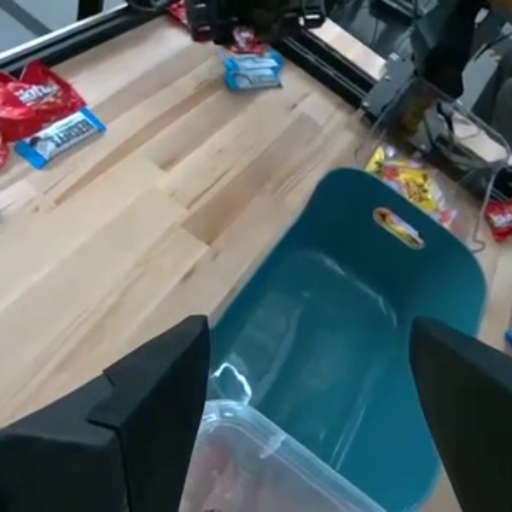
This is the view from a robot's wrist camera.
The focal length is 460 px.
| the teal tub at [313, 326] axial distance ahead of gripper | 13.0 in. |
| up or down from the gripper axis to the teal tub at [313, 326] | Down. |
